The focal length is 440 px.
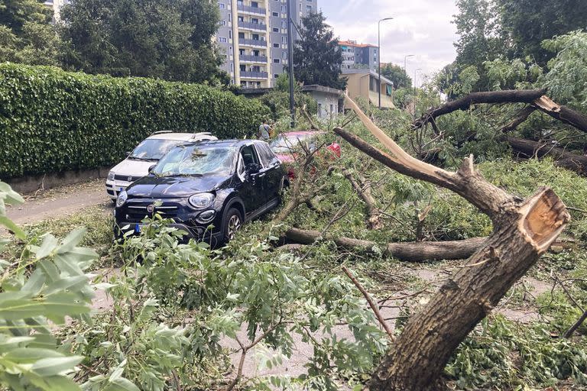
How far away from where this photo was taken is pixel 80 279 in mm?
1056

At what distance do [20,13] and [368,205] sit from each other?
2699cm

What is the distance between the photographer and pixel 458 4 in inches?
1169

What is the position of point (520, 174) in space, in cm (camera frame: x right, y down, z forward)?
(440, -41, 848)

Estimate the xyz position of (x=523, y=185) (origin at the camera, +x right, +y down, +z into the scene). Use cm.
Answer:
(413, -17, 782)

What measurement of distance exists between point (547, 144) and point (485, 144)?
1395 millimetres

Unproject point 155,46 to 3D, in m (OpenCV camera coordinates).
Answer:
(-8.33, -9.02, 26.36)

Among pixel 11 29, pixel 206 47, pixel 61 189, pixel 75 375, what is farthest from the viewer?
pixel 206 47

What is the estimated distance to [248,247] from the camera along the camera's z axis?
3191mm

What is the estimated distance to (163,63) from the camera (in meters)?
27.1

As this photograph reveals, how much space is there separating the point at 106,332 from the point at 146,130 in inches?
563

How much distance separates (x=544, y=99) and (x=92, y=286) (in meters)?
11.0

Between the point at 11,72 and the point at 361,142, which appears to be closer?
the point at 361,142

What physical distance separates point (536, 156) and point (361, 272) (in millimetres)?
7029

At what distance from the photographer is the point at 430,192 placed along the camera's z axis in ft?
19.3

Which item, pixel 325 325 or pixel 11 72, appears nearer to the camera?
pixel 325 325

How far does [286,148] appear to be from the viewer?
392 inches

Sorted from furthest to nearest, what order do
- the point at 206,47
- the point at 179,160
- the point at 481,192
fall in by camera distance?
the point at 206,47
the point at 179,160
the point at 481,192

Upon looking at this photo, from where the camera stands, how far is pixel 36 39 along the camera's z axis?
23.9 meters

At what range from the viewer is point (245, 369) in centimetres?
321

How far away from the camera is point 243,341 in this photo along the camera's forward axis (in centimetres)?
371

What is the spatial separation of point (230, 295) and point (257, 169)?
5.61 m

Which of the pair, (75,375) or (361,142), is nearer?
(75,375)
